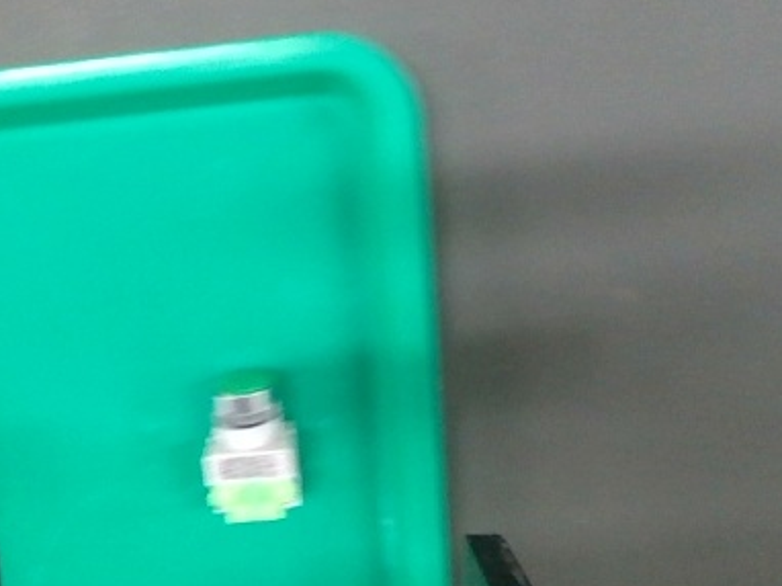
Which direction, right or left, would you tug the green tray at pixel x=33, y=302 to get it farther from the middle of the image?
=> left
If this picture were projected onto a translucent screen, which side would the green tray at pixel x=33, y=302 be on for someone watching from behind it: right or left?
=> right
